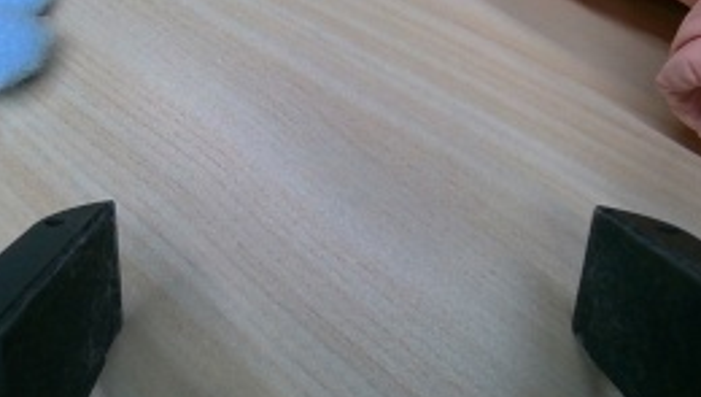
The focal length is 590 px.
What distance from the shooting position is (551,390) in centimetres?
10.2

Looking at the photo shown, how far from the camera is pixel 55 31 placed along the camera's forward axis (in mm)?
130

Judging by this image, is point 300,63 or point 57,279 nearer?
point 57,279

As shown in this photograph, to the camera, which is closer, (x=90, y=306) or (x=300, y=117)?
(x=90, y=306)

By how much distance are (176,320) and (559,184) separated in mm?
79

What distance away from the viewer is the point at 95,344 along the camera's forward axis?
78 millimetres

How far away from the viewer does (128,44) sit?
13.0cm

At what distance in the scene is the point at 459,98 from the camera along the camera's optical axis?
13.1 cm

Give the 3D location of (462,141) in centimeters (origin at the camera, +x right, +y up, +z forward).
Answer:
(2.3, 1.2, 12.5)

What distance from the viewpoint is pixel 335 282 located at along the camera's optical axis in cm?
10.8

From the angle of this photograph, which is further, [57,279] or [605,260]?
[605,260]

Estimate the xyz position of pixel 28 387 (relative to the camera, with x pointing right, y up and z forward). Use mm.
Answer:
(-35, -20, 60)

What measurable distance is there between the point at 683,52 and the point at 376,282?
68mm

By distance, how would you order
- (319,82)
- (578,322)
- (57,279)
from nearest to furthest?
(57,279), (578,322), (319,82)

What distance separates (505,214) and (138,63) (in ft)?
0.28

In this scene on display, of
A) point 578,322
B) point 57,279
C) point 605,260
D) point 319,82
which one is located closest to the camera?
point 57,279

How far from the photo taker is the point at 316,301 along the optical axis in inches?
4.17

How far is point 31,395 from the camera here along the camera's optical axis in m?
0.06

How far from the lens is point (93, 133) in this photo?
11.8 centimetres

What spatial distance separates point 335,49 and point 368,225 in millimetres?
45

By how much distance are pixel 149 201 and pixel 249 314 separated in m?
0.03

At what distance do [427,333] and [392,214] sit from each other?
24 mm

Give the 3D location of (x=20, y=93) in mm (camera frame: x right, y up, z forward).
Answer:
(-72, 23, 121)
